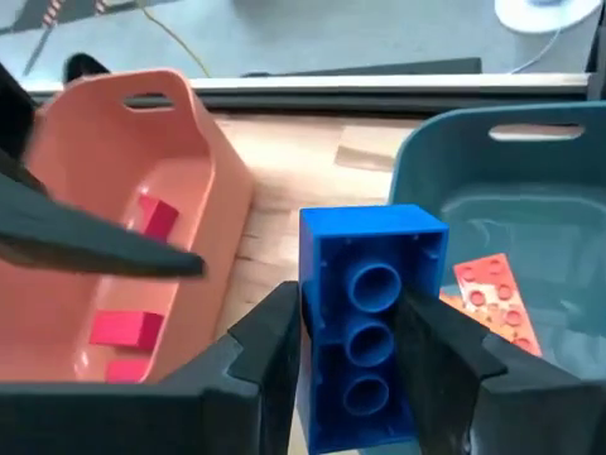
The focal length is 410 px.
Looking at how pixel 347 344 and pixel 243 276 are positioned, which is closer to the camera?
pixel 347 344

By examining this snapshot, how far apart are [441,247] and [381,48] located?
5.060 ft

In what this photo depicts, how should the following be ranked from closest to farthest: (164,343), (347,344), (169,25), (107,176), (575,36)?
1. (347,344)
2. (164,343)
3. (107,176)
4. (575,36)
5. (169,25)

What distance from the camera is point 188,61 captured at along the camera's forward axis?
1.958 meters

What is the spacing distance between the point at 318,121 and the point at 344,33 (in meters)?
1.371

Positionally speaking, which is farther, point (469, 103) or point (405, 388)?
point (469, 103)

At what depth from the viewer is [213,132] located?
0.310m

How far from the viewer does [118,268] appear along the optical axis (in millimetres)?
112

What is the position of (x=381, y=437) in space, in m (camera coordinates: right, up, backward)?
(0.021, -0.055, -0.106)

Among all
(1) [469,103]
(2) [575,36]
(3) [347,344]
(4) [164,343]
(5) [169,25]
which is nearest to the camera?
(3) [347,344]

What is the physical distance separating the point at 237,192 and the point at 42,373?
0.237 metres

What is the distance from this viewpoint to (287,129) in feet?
1.300

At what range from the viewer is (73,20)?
264.1 centimetres

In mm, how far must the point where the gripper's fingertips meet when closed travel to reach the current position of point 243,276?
256

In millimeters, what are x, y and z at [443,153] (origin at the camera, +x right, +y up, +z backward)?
(91, 48, -265)

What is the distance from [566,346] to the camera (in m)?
0.240

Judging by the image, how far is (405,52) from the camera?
1.423 m

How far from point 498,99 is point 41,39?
331.6cm

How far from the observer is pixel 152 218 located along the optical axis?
387 millimetres

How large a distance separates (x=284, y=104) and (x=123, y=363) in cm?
26.9

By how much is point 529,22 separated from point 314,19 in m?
0.814

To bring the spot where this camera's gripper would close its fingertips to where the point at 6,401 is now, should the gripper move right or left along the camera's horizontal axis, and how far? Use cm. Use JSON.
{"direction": "left", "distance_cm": 3.6}

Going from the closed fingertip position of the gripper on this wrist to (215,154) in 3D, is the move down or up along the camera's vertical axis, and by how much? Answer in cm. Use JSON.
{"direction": "up", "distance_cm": 7.4}

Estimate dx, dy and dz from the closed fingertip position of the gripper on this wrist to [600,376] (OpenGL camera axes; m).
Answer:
(0.158, -0.064, -0.119)

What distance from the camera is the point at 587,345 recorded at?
23.6cm

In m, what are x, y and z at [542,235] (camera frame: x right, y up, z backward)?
(0.157, -0.005, -0.266)

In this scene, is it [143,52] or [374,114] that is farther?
[143,52]
